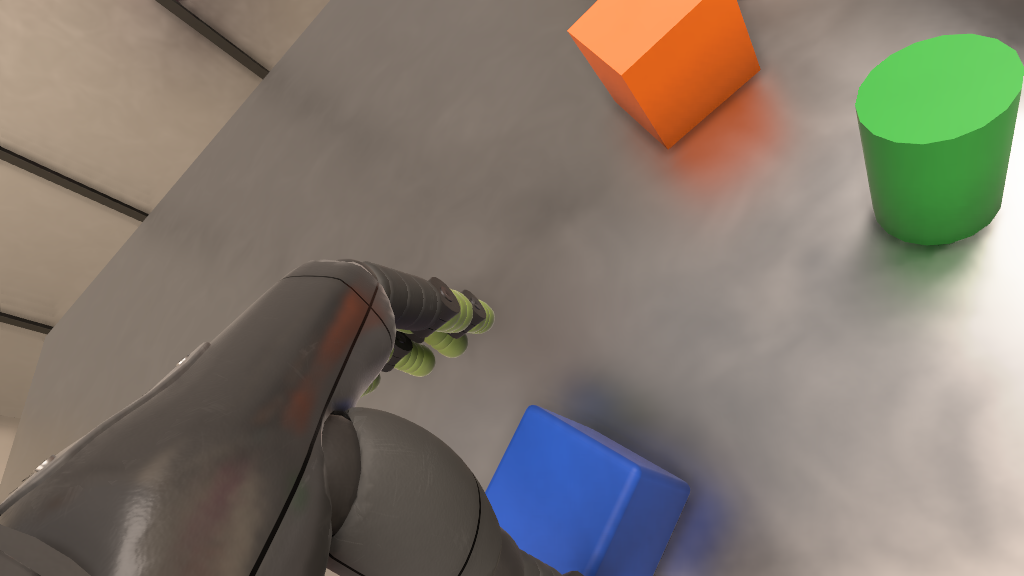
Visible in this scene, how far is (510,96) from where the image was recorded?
1.196 ft

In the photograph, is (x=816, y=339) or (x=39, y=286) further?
(x=39, y=286)

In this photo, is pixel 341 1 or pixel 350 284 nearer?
pixel 350 284

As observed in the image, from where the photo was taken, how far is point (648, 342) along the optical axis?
0.754 feet

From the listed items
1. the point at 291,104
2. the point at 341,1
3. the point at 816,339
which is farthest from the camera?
the point at 341,1

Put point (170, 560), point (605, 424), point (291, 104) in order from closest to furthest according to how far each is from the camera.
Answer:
point (170, 560), point (605, 424), point (291, 104)

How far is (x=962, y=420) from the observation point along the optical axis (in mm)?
159

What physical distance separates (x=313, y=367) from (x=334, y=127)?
1.563 ft

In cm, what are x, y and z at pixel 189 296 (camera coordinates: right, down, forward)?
(-34.8, 0.9, 56.7)

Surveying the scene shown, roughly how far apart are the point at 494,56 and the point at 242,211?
1.131 feet

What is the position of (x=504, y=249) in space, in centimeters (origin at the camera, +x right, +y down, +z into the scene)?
(-0.4, -2.2, 30.7)

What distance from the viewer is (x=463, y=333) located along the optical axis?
0.207 metres

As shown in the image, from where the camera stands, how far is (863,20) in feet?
0.757

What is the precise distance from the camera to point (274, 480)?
76mm

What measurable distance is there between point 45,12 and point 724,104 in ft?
4.664

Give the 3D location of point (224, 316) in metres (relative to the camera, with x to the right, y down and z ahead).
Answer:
(-0.271, 0.027, 0.495)

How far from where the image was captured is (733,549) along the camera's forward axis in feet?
0.593

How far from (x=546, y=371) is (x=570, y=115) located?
160 mm

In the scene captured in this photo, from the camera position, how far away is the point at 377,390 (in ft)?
1.061

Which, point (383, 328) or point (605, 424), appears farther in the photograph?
point (605, 424)

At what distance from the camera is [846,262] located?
19.6 cm

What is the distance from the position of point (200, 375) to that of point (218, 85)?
1.455m

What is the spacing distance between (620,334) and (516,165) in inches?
5.59
